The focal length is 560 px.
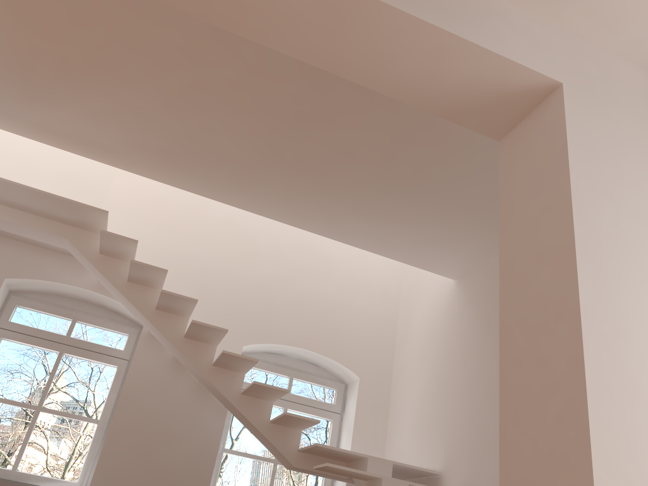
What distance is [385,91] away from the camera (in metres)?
2.94

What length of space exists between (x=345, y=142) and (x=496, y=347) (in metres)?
2.05

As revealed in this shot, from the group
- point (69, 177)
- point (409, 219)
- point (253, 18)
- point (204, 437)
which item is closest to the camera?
point (253, 18)

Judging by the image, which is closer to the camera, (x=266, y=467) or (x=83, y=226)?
(x=83, y=226)

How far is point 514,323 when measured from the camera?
8.17 ft

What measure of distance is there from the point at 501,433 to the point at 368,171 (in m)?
2.33

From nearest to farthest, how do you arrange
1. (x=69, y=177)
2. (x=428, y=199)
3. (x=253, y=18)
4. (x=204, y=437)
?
(x=253, y=18)
(x=428, y=199)
(x=204, y=437)
(x=69, y=177)

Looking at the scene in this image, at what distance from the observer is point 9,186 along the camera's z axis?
4.47 metres

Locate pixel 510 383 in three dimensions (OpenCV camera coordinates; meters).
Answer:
(0.79, 0.60, 2.38)

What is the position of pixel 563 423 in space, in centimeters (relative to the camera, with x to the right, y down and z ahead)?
(87, 65, 203)

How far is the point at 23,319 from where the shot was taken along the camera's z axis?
701 cm

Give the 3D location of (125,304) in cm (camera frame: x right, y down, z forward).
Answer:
(-174, 54, 492)

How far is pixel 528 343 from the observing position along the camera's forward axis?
236cm

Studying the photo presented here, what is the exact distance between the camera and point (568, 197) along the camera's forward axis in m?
2.40

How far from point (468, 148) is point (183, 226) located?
11.0 ft

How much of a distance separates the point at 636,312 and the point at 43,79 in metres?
3.85

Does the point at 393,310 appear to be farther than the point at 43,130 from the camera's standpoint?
Yes

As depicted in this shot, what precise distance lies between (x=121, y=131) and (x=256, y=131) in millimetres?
1080

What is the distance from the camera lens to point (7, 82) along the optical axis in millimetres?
3966

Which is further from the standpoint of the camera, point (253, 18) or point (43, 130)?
point (43, 130)

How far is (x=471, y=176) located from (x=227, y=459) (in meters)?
5.05

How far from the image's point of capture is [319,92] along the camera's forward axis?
11.7ft

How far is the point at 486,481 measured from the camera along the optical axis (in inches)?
161
